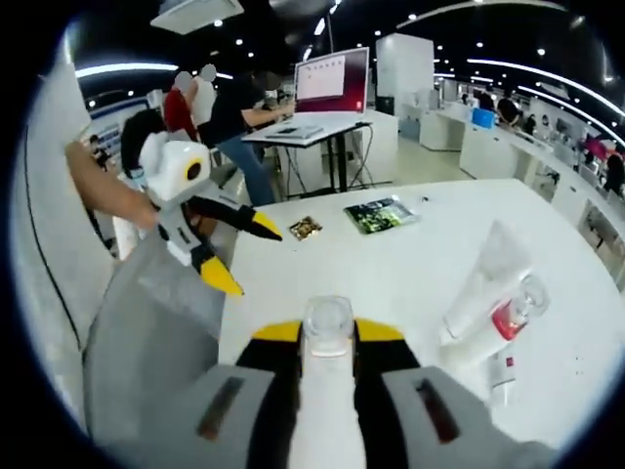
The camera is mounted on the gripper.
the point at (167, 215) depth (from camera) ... 17.9 centimetres
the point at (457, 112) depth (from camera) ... 249.6 centimetres
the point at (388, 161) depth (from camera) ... 207.2 centimetres
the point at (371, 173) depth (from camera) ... 214.3 centimetres
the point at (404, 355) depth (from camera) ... 6.8 centimetres
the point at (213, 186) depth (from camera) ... 23.7 centimetres
